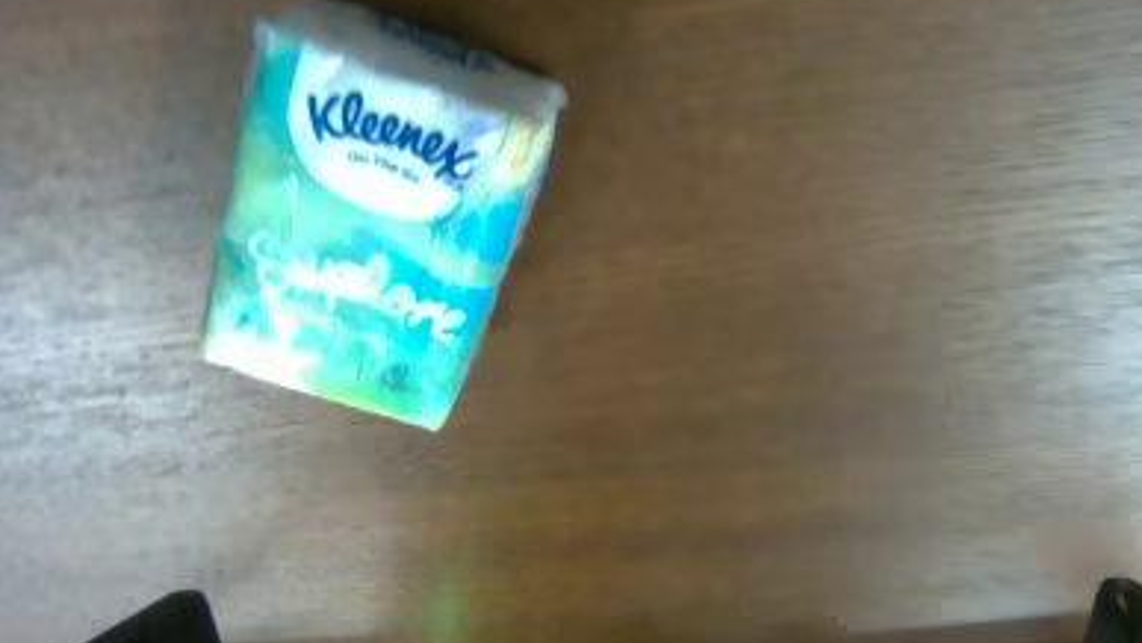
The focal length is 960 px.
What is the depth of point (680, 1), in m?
0.18
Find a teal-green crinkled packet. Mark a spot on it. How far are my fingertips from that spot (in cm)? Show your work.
Where the fingertips would meet: pixel (650, 638), depth ~ 9.5 cm
Teal-green crinkled packet: pixel (399, 125), depth ~ 15.9 cm
Forward = object depth - fingertip depth = 15.9 - 9.5 = 6.4 cm
Right of the fingertips ~ -4.2 cm
Down from the fingertips ~ -6.3 cm
Total distance = sqrt(forward**2 + right**2 + down**2) = sqrt(6.4**2 + (-4.2)**2 + (-6.3)**2) = 9.9 cm
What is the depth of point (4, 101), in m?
0.19
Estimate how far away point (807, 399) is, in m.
0.24
